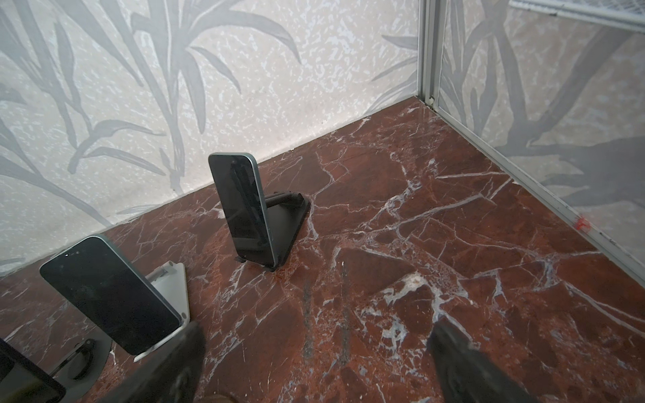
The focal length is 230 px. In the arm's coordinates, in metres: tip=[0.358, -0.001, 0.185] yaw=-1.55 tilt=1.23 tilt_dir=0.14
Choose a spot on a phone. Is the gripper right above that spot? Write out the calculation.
Phone: pixel (95, 277)
Where the gripper would land: (371, 384)
Error right in the image: about -0.279 m
Error up in the image: about 0.092 m
Image right, in the arm's axes = (cos(yaw), sin(yaw)) = (cos(-1.55), sin(-1.55)) = (0.021, -1.000)
Image up, in the arm's axes = (-sin(yaw), cos(yaw)) = (1.000, 0.021)
Move = error right * image right + error up * image up = -0.279 * (0.021, -1.000) + 0.092 * (1.000, 0.021) = (0.086, 0.281) m
Target = tip + move = (0.358, -0.001) + (0.086, 0.281) = (0.444, 0.280) m
Distance to move = sqrt(0.086^2 + 0.281^2) = 0.294 m
Lined up (within 0.02 m)? 0.294 >= 0.02, so no
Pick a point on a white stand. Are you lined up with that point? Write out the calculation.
White stand: pixel (166, 279)
Where the gripper would land: (371, 384)
Error right in the image: about -0.300 m
Error up in the image: about 0.138 m
Image right, in the arm's axes = (cos(yaw), sin(yaw)) = (cos(-1.55), sin(-1.55)) = (0.021, -1.000)
Image up, in the arm's axes = (-sin(yaw), cos(yaw)) = (1.000, 0.021)
Move = error right * image right + error up * image up = -0.300 * (0.021, -1.000) + 0.138 * (1.000, 0.021) = (0.132, 0.303) m
Target = tip + move = (0.358, -0.001) + (0.132, 0.303) = (0.490, 0.302) m
Distance to move = sqrt(0.132^2 + 0.303^2) = 0.331 m
Lined up (within 0.02 m)? 0.331 >= 0.02, so no
